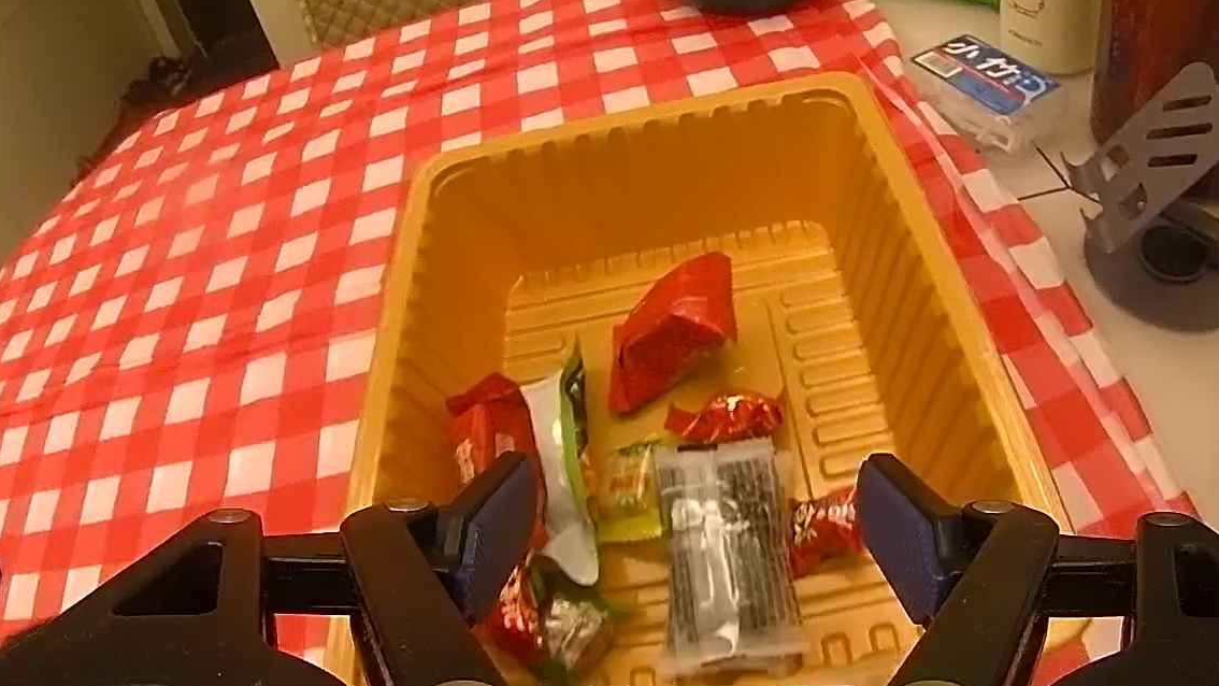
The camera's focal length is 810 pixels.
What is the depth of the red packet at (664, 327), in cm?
31.5
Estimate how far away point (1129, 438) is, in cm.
27.0
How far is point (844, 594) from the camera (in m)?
0.254
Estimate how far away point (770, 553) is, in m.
0.251
